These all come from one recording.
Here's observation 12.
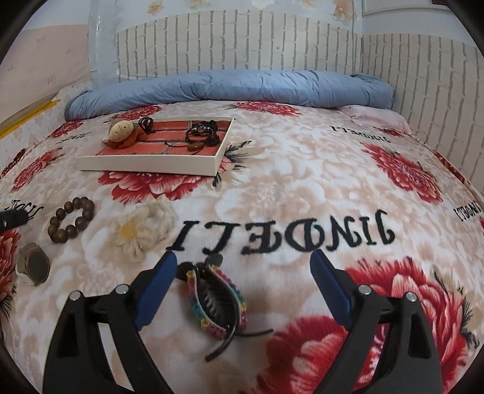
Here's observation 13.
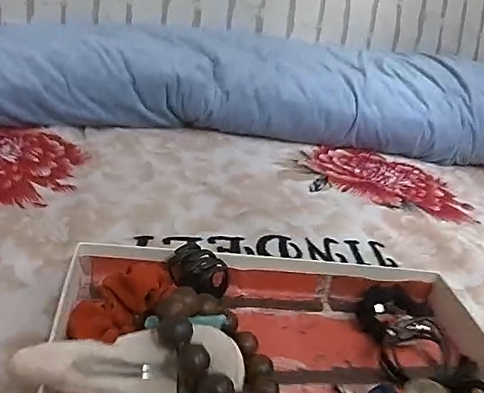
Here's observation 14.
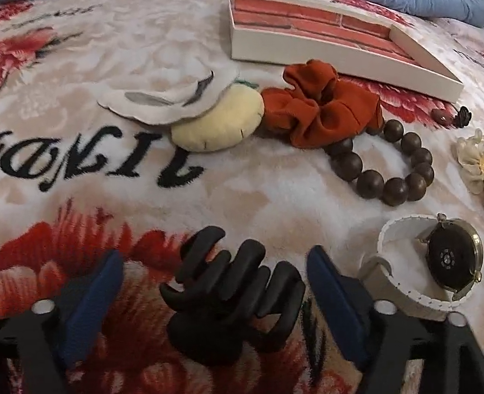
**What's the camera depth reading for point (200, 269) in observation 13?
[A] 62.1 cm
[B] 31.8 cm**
[B] 31.8 cm

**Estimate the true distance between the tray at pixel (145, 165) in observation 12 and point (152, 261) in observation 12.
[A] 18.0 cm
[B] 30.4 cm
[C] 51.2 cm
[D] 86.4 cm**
[A] 18.0 cm

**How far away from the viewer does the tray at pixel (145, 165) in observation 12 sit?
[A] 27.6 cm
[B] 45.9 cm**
[A] 27.6 cm

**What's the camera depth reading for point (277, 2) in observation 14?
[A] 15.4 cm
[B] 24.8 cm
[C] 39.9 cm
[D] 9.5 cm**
[C] 39.9 cm

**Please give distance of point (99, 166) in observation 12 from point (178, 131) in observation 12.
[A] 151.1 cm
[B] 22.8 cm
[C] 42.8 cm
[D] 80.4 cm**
[B] 22.8 cm

